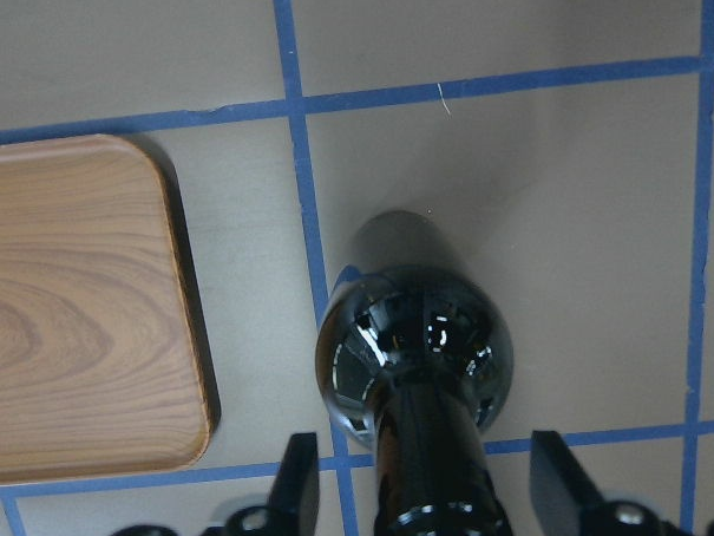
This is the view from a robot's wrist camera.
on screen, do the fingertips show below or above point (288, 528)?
above
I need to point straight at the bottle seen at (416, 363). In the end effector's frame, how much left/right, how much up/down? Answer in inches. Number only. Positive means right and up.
(-0.1, 1.0)
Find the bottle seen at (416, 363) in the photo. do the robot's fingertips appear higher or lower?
lower
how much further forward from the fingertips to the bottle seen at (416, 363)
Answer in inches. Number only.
0.5
